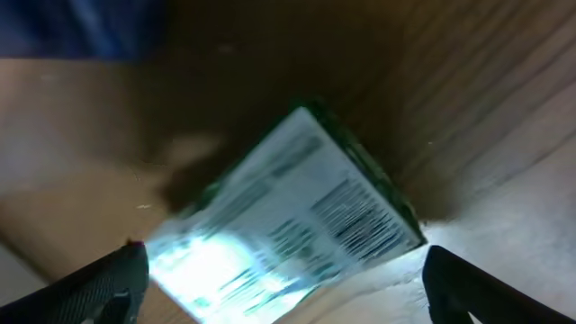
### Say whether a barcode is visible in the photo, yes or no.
Yes, it is

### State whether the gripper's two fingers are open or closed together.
Open

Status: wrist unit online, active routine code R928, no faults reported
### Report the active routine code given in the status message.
R928

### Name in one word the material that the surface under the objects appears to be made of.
Wood

### What's the fingertip-to-target distance if the target is the packet at <297, 216>?
roughly 0.022 m

